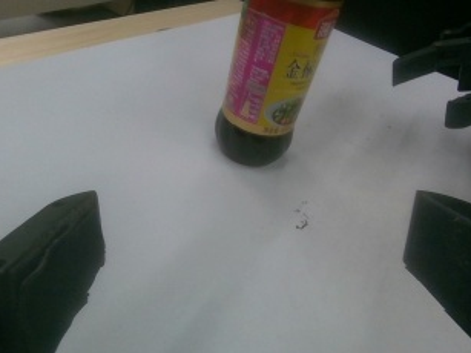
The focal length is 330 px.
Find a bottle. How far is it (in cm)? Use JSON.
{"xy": [284, 26], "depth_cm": 19.5}
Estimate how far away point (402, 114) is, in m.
0.396
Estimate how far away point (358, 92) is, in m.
0.414
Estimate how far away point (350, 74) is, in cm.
45.1
